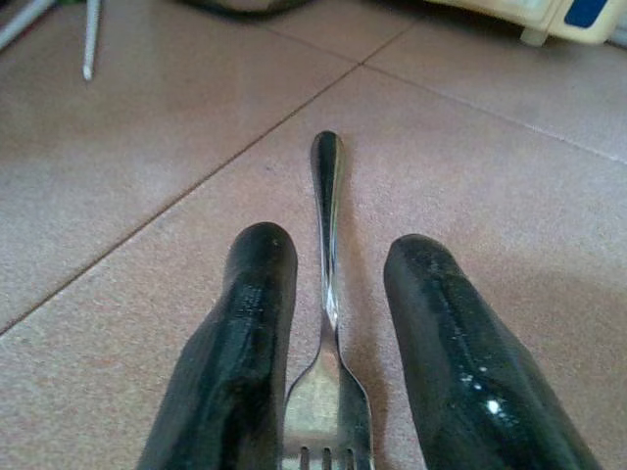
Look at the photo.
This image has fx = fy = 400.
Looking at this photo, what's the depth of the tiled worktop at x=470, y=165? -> 19.8 centimeters
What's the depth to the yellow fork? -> I can't find the yellow fork in this picture.
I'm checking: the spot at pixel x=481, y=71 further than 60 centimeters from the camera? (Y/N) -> N
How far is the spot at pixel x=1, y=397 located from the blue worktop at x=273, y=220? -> I can't tell, because I don't see any blue worktop.
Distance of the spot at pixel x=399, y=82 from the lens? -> 24.4 centimeters
